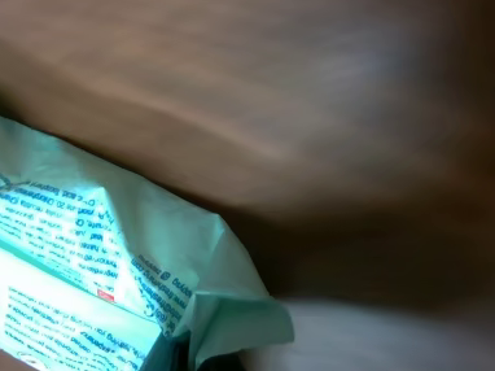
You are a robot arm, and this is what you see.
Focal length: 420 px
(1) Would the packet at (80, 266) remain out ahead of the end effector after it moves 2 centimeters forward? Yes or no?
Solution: no
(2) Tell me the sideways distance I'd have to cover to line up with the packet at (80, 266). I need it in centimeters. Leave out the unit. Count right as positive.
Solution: -2.6
